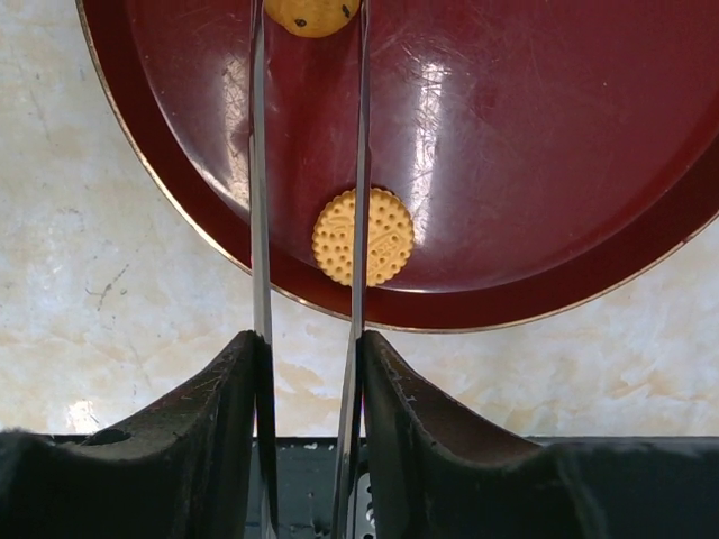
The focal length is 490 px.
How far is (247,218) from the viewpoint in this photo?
22.8 centimetres

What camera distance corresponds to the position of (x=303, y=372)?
0.888ft

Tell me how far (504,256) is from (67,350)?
0.24m

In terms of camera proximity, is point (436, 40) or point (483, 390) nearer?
point (436, 40)

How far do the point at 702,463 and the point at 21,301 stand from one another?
0.28 meters

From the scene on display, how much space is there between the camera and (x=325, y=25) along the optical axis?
195 millimetres

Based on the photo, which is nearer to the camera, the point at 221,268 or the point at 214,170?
the point at 214,170

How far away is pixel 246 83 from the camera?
0.681 feet

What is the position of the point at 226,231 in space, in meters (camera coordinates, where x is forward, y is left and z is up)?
(0.216, 0.060, 0.017)

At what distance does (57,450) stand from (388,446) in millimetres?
71

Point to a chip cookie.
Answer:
[309, 14]

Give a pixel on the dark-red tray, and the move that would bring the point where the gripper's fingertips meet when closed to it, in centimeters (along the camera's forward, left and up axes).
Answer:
(567, 168), offset (9.1, -11.4, 7.0)

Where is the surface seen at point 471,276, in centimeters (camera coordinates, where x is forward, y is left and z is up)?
(25.4, -5.7, -0.4)

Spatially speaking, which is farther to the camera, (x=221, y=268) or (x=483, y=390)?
(x=483, y=390)

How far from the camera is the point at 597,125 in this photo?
0.23 meters

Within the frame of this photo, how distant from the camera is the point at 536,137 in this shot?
9.12 inches

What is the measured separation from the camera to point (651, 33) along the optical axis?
0.22 m

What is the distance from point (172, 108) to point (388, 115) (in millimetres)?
95

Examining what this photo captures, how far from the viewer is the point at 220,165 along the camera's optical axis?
21.8cm

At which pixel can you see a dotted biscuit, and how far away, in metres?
[390,237], 0.230 metres
